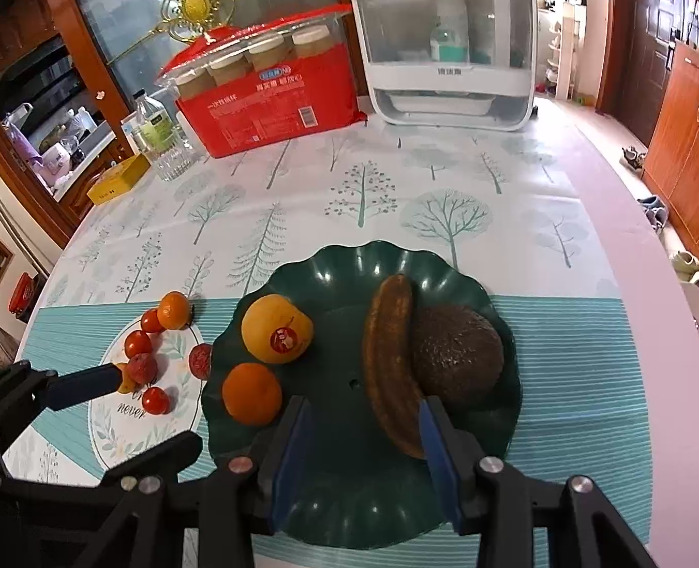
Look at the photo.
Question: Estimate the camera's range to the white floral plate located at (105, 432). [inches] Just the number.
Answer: 9.9

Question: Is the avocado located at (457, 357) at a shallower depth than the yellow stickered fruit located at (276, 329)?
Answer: yes

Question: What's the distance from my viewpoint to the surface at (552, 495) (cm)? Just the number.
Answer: 5.7

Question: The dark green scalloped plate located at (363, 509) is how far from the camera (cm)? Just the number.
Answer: 16.5

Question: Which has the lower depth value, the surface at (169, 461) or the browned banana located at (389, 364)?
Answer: surface at (169, 461)

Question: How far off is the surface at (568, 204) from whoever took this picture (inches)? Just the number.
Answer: 12.1

